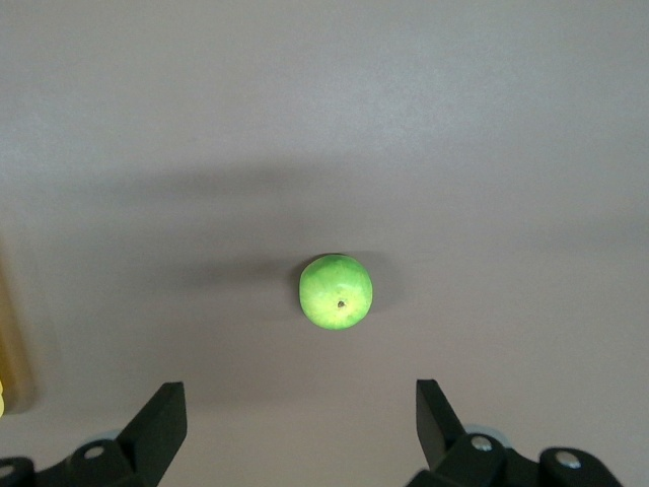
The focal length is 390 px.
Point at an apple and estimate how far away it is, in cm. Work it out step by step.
Location: (335, 290)
Endpoints: (335, 254), (335, 329)
Size in pixels = 329 - 254 = 75 px
Real size: about 7.9 cm
Distance = focal length * real size / size in pixels = 390 * 7.9 / 75 = 41.1 cm
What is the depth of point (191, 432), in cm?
51.5
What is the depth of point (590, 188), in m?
0.432
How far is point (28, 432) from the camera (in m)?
0.512
